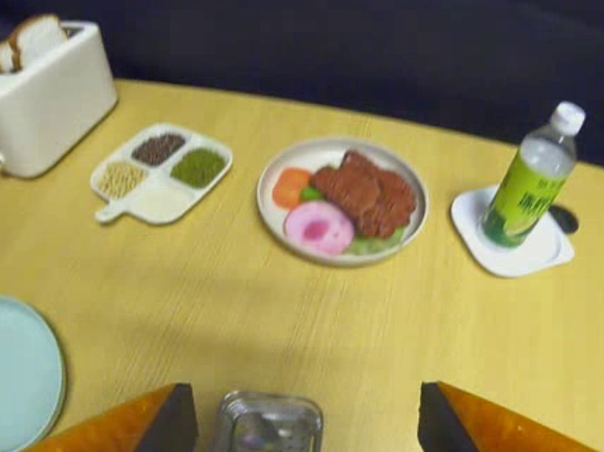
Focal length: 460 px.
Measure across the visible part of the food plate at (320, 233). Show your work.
Actual size ≈ 20.3 cm
Opposite edges: (259, 180), (422, 221)
Size in the image = √((422 - 259)² + (221 - 180)²) = 168 px
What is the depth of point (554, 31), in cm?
53.8
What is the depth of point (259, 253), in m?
0.501
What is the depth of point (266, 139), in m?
0.650
